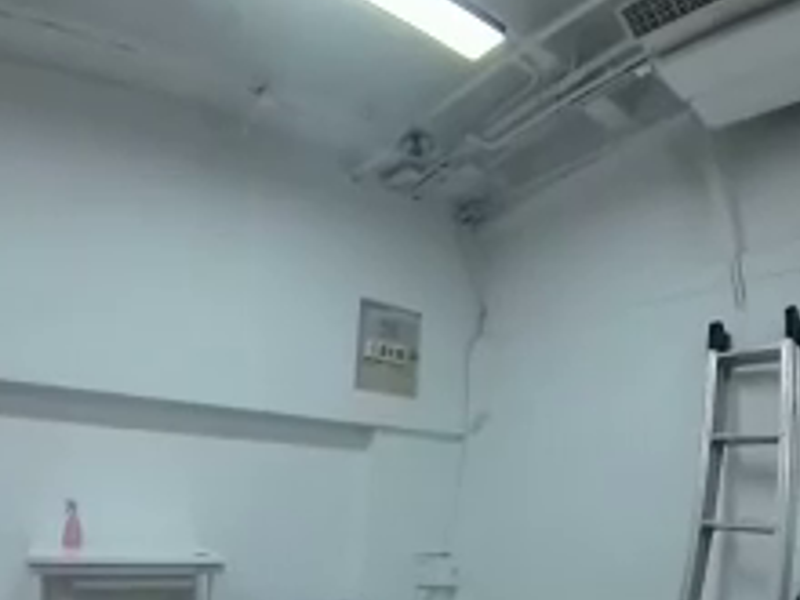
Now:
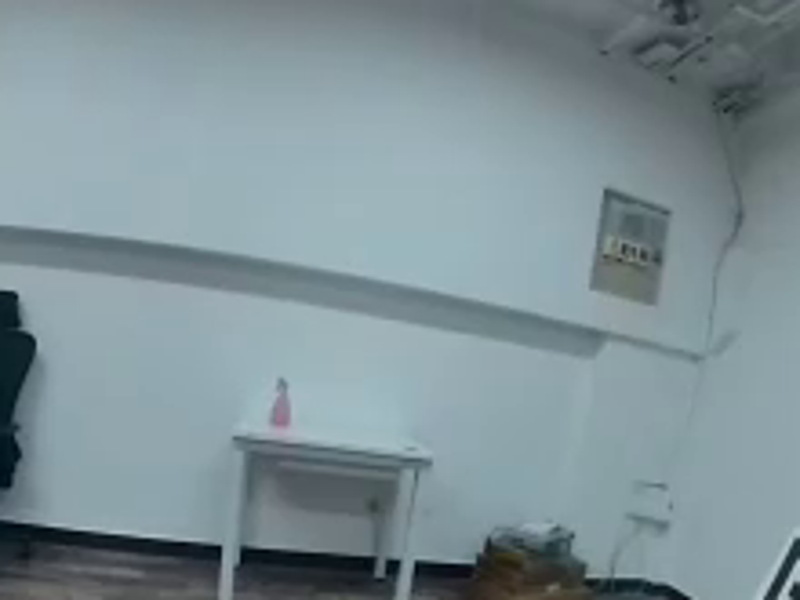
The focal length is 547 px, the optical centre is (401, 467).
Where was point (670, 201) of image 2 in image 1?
[421, 305]
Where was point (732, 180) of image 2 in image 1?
[473, 282]
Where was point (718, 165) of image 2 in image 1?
[460, 271]
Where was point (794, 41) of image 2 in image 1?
[519, 159]
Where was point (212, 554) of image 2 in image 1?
out of view
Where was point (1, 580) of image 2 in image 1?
out of view
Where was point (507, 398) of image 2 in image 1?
[289, 496]
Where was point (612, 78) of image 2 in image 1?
[363, 201]
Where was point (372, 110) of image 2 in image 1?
[145, 239]
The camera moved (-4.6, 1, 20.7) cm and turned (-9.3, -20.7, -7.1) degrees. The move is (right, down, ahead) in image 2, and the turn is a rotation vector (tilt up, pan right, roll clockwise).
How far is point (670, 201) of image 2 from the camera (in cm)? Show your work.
Same point in image 1: (421, 305)
Lens distortion: too large to triangulate
Depth by eye ≈ 237.2 cm
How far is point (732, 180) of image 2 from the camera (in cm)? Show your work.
Same point in image 1: (473, 282)
Lens distortion: too large to triangulate
Depth by eye ≈ 240.0 cm
